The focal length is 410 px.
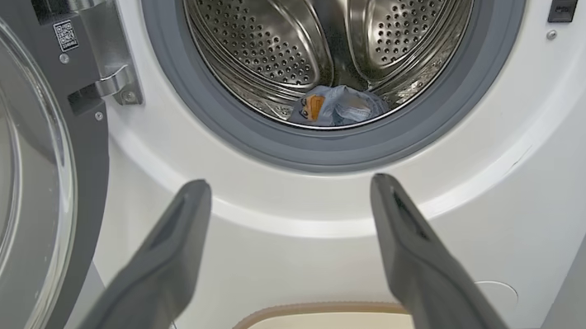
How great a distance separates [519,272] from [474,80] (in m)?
0.263

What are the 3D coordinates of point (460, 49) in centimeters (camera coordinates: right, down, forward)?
(16.0, -10.9, 37.5)

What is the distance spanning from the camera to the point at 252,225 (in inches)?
17.66

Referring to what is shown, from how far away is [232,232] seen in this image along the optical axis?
451mm

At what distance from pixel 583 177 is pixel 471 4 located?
212 mm

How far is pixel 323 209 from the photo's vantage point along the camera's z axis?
17.91 inches

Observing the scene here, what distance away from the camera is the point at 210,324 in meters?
0.548

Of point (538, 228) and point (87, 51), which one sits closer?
point (87, 51)

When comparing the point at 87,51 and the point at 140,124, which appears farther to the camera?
the point at 140,124

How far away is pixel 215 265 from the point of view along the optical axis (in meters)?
0.482

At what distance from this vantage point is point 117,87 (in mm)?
342

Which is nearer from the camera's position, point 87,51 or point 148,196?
point 87,51

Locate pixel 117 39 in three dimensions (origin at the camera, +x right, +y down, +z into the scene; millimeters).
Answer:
(-147, -105, 333)

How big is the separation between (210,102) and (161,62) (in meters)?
0.057

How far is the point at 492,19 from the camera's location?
0.329 m

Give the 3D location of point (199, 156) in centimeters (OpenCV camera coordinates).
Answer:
(-9.4, -0.8, 41.5)

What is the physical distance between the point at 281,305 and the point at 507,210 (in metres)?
0.269

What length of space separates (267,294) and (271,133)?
210 millimetres

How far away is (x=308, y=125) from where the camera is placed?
45.4 centimetres

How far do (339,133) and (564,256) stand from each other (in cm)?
30.1

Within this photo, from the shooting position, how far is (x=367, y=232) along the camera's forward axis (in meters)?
0.455
